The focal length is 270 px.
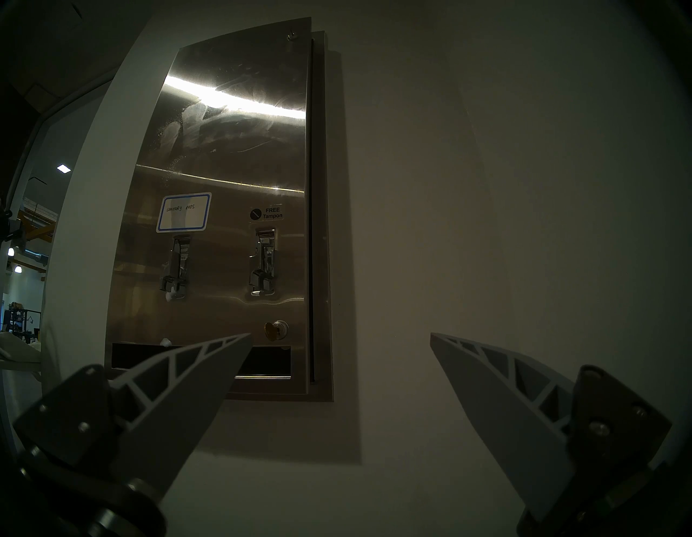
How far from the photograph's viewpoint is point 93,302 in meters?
0.397

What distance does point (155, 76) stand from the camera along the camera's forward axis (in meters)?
0.539

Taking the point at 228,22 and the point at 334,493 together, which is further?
the point at 228,22

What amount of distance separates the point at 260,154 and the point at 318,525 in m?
0.512

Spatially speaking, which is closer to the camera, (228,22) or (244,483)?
(244,483)

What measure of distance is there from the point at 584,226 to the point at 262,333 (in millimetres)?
494

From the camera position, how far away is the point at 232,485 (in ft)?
1.007

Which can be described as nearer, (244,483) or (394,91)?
(244,483)

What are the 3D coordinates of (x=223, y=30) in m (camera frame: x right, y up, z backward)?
(-0.301, 0.603, -0.559)

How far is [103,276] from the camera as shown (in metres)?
0.408

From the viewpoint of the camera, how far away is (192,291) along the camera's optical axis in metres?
0.328

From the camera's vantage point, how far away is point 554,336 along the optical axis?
0.319 metres

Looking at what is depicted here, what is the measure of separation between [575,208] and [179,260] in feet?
1.961

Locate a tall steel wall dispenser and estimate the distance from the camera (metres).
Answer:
(232, 161), 0.371 metres

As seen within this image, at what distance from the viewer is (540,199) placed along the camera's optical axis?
370 millimetres

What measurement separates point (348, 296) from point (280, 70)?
0.395 meters

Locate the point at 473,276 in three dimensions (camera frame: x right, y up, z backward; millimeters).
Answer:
(183, -14, -353)

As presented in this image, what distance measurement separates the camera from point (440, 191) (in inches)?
15.38
